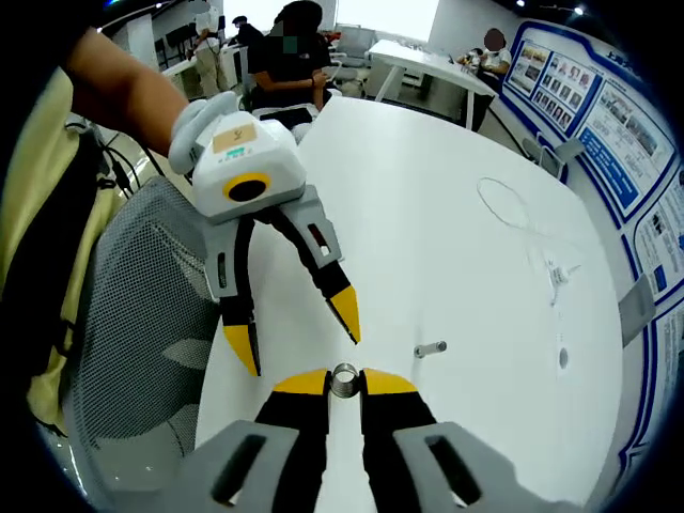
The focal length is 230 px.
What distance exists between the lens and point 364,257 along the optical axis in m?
0.31

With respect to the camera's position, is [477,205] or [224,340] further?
[477,205]

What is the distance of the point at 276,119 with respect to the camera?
0.82 metres

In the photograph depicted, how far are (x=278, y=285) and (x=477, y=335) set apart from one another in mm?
279

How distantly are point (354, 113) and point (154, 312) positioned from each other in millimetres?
608

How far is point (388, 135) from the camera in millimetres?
462

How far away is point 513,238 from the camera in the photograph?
1.183 ft

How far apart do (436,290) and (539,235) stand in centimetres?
35.3

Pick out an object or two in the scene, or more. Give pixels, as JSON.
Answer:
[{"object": "mesh chair", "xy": [151, 322]}]

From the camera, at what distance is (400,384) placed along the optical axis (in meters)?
0.09

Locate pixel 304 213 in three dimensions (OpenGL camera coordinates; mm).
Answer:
(-32, 39, -166)

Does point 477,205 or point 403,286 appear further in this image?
point 477,205

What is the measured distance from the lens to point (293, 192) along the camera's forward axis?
0.484ft

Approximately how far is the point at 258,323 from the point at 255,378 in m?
0.07

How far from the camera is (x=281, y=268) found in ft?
0.94

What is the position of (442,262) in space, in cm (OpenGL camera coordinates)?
(14.4, 0.4, -31.5)

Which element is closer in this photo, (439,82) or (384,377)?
(384,377)

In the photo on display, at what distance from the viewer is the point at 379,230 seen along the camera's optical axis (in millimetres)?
328
